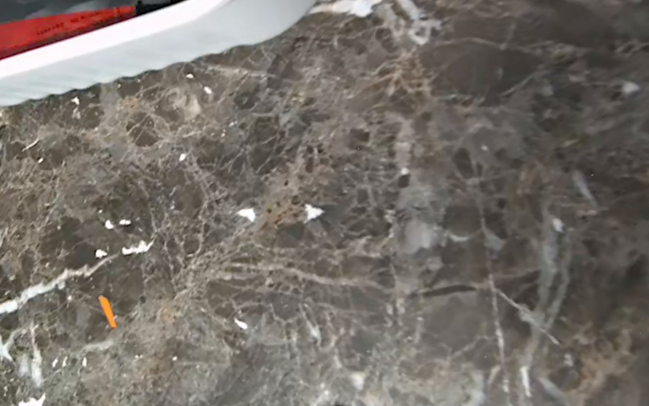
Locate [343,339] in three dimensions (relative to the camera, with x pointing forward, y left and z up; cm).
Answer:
(20.9, -0.5, -4.3)

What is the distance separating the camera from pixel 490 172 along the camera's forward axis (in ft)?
0.63

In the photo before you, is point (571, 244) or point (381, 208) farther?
point (381, 208)

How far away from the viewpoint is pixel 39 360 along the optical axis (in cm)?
26.1

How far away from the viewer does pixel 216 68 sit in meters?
0.23

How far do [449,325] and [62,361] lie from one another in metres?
0.17

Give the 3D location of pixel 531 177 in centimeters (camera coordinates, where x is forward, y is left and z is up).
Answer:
(18.8, -6.5, 0.9)

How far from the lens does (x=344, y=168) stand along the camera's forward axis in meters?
0.21

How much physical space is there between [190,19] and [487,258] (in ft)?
0.39

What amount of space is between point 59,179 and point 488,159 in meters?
0.20

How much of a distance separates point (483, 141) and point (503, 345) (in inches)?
2.37

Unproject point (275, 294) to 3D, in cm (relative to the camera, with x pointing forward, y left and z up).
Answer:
(21.9, 2.0, -3.1)

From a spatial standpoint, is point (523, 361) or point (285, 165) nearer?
point (523, 361)

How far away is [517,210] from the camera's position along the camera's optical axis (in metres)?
0.19

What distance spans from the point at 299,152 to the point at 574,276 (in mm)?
99

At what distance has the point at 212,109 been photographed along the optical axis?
0.760ft

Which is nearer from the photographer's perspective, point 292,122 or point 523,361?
point 523,361

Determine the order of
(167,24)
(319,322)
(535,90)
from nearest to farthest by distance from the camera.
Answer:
1. (167,24)
2. (535,90)
3. (319,322)

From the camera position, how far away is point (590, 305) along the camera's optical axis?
0.18 meters

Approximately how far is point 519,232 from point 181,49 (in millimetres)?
133

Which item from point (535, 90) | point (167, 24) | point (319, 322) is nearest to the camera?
point (167, 24)

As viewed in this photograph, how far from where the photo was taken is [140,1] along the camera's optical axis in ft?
0.61

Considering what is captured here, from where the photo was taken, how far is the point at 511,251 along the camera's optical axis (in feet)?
0.62
